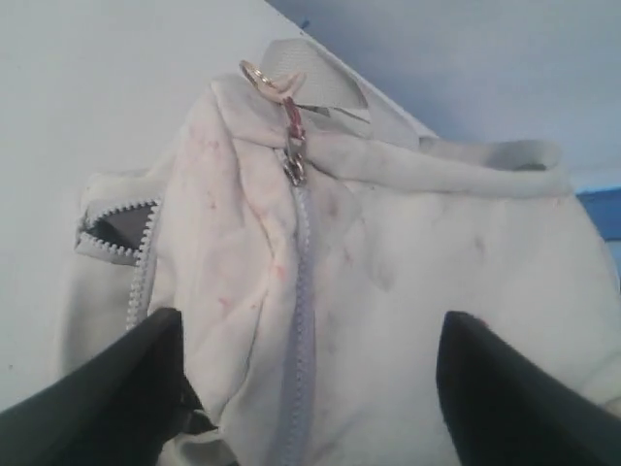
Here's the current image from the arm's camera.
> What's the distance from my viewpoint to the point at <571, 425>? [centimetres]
7.1 cm.
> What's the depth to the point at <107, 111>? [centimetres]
Depth: 27.6 cm.
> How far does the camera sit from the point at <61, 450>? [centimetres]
6.1 cm from the camera.
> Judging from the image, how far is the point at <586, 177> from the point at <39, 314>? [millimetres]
Roughly 735 mm.
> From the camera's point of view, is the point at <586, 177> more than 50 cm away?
yes
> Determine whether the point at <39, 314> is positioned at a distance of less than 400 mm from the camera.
yes
